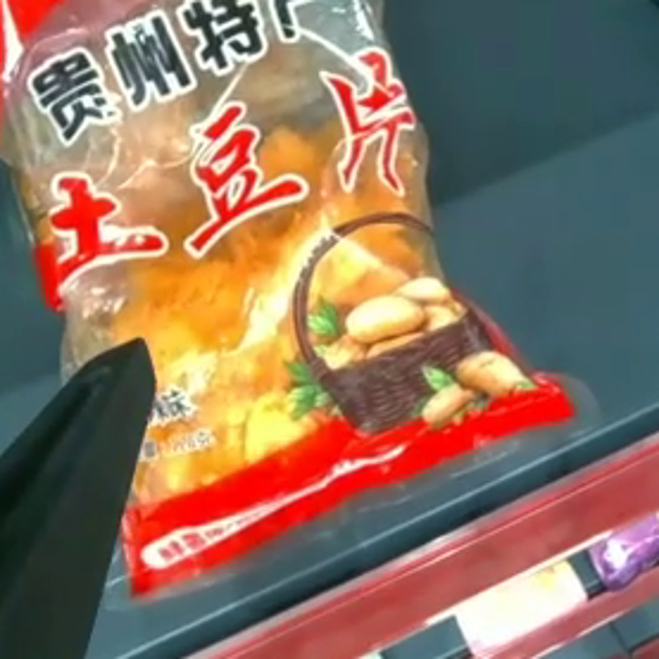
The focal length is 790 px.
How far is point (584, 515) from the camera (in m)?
0.319
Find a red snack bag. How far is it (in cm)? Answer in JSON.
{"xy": [181, 93], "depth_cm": 26.9}
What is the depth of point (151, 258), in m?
0.277
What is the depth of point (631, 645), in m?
1.050
